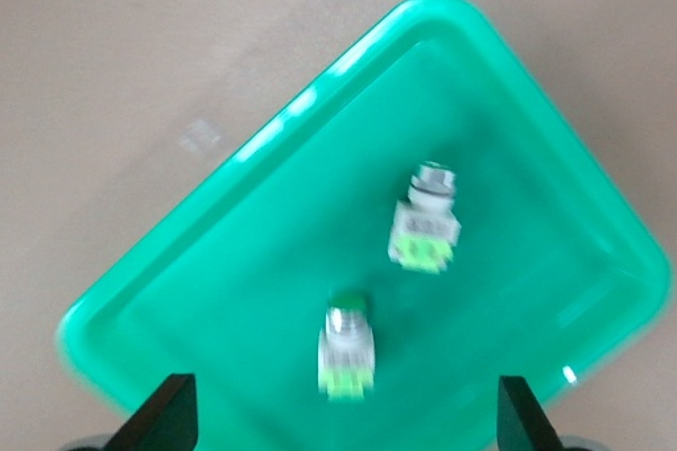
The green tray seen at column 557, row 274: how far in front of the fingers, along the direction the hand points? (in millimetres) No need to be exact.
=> 205 millimeters
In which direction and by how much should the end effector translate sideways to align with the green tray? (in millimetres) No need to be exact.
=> right by 137 millimeters
